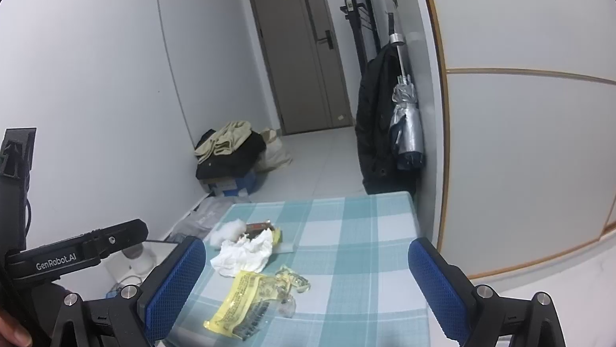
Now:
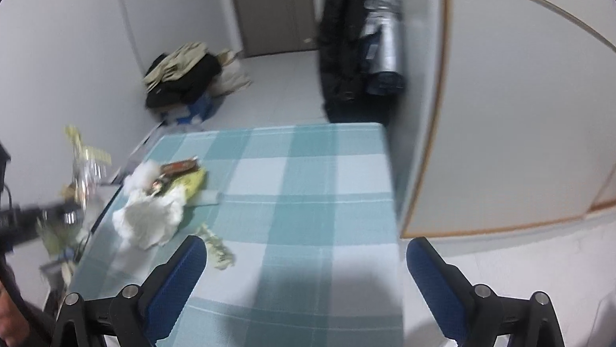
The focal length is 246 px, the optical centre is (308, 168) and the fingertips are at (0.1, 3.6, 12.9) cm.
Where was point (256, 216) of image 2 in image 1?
[324, 258]
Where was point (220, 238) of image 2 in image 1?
[298, 273]
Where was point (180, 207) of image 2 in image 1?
[267, 252]
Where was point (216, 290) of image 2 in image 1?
[297, 306]
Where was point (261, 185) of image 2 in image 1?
[324, 239]
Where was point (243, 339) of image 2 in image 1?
[319, 333]
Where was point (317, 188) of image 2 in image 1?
[365, 239]
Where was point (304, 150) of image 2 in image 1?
[353, 214]
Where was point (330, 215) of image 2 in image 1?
[375, 254]
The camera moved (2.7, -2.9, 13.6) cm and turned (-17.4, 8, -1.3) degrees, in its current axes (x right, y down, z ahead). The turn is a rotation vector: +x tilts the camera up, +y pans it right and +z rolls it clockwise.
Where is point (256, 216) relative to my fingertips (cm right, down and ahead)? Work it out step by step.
Same point in image 1: (324, 258)
Lens distortion: too large to triangulate
Depth ≈ 27.5 cm
Right of the camera ≈ -5.9 cm
Down from the camera ≈ 5.6 cm
Offset = (right, down, depth) - fingertips = (-5.9, 5.6, 27.5) - (0.1, 3.6, 12.9) = (-6.0, 2.0, 14.6) cm
Is that point where the fingertips would close? no
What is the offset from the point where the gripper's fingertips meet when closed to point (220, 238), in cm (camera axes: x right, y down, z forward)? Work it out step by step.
Same point in image 1: (298, 273)
Lens distortion: too large to triangulate
Depth ≈ 25.7 cm
Right of the camera ≈ -9.9 cm
Down from the camera ≈ 7.9 cm
Offset = (right, down, depth) - fingertips = (-9.9, 7.9, 25.7) - (0.1, 3.6, 12.9) = (-10.0, 4.3, 12.8) cm
Is that point where the fingertips would close? no
